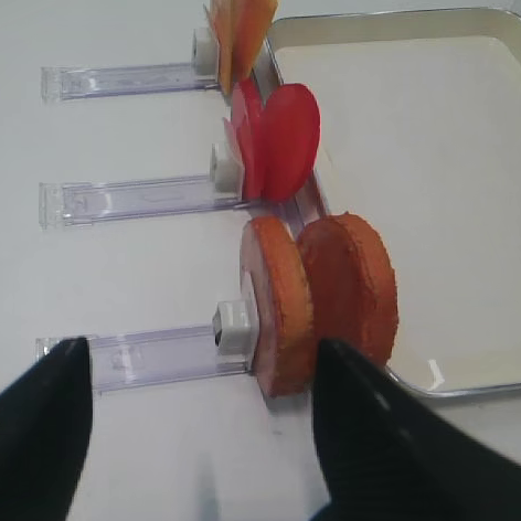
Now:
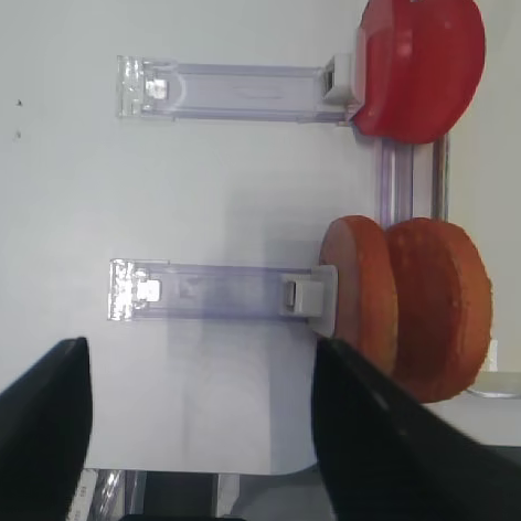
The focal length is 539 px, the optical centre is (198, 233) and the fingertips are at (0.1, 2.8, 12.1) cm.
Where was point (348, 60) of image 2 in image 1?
[224, 144]
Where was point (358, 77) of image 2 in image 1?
[233, 151]
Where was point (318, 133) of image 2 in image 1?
[220, 218]
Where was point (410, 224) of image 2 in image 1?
[308, 228]
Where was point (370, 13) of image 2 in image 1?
[234, 116]
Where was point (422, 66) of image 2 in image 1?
[275, 133]
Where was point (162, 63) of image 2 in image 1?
[79, 185]
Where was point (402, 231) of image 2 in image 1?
[304, 235]
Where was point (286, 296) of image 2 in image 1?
[214, 330]
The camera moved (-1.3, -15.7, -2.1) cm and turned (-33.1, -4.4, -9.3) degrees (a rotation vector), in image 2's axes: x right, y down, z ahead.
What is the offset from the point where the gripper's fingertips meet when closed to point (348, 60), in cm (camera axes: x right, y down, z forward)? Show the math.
In image 1: (224, 144)
Lens distortion: small
With the camera's turn undone = (224, 144) rotated by (33.1, 4.4, 9.3) degrees = (333, -249)
Parallax in y = -249 - 60 = -309 px
Pixels from centre = -249 - 233 = -482 px
Depth = (focal length * move down - pixels from centre * move ahead) / parallax = (539 * (-15.7) - (-482) * (-2.1)) / (-309) = (-8462.3 - 1012.2) / (-309) = -9474.5 / (-309) = 30.7 cm
Right of the camera = (x - centre x) * depth / focal length = (348 - 198) * 30.7 / 539 = 8.5 cm
Down from the camera = (y - centre y) * depth / focal length = (60 - 233) * 30.7 / 539 = -9.9 cm
From the fingertips = (right, down, depth) - fingertips = (8.5, -9.9, 30.7) - (0.1, 2.8, 12.1) = (8.4, -12.7, 18.6) cm
Between the fingers? no
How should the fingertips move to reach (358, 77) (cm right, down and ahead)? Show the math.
In image 1: (233, 151)
Lens distortion: small
With the camera's turn undone = (233, 151) rotated by (33.1, 4.4, 9.3) degrees = (343, -235)
Parallax in y = -235 - 77 = -312 px
Pixels from centre = -235 - 233 = -468 px
Depth = (focal length * move down - pixels from centre * move ahead) / parallax = (539 * (-15.7) - (-468) * (-2.1)) / (-312) = (-8462.3 - 982.8) / (-312) = -9445.1 / (-312) = 30.3 cm
Right of the camera = (x - centre x) * depth / focal length = (358 - 198) * 30.3 / 539 = 9.0 cm
Down from the camera = (y - centre y) * depth / focal length = (77 - 233) * 30.3 / 539 = -8.8 cm
From the fingertips = (right, down, depth) - fingertips = (9.0, -8.8, 30.3) - (0.1, 2.8, 12.1) = (8.9, -11.6, 18.2) cm
Between the fingers? no
